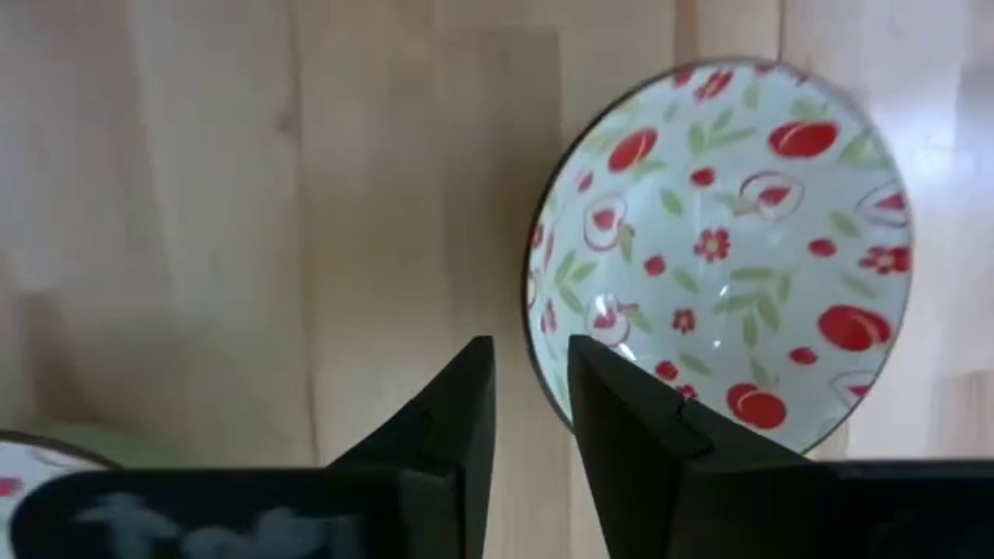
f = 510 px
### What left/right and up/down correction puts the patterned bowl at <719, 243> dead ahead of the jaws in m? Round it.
right: 0.07 m / up: 0.01 m

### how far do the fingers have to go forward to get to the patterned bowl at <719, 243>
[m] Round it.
0.08 m

